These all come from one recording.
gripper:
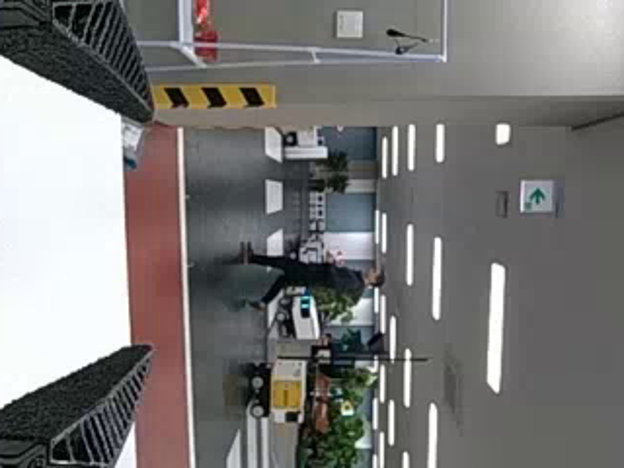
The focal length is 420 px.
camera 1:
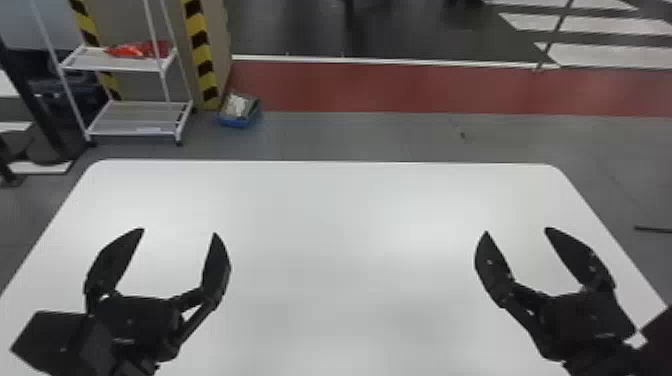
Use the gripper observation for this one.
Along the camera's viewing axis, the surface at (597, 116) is 2.3 metres out.
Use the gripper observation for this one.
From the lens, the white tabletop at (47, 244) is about 0.5 metres away.
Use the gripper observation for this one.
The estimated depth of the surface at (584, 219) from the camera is 2.6 metres.
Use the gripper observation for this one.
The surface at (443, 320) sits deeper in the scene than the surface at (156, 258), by 3.5 metres.
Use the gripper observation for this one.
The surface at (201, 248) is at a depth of 3.6 metres.
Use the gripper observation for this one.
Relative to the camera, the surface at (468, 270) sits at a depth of 5.0 metres.
